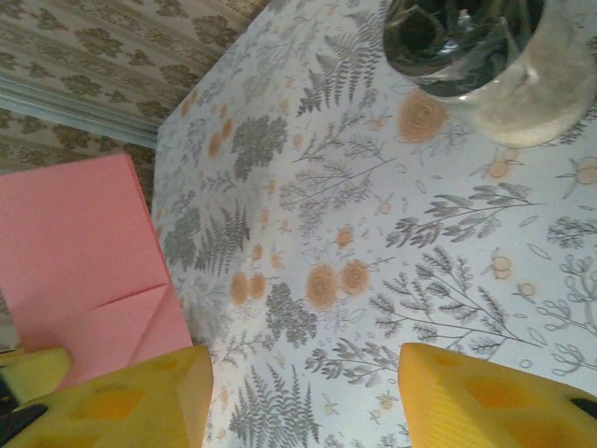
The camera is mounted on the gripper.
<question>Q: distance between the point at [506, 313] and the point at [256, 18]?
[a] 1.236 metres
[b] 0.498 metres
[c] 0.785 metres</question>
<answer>[b]</answer>
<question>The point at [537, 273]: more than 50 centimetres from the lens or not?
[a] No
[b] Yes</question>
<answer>[a]</answer>
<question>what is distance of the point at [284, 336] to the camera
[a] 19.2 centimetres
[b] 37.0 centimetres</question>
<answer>[b]</answer>
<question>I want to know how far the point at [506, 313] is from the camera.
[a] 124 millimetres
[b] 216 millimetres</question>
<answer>[b]</answer>
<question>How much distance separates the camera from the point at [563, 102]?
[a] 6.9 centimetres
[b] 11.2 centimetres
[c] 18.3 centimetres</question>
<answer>[c]</answer>
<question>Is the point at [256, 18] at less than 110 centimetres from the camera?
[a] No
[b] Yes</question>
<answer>[b]</answer>
